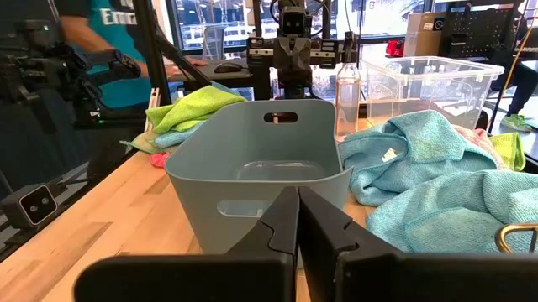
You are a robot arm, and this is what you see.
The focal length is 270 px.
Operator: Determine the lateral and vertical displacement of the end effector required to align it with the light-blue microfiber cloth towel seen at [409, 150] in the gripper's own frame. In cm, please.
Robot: right by 17.6 cm, down by 7.6 cm
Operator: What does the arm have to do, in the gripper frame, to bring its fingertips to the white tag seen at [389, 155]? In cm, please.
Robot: right by 15.7 cm, down by 9.0 cm, forward by 27.3 cm
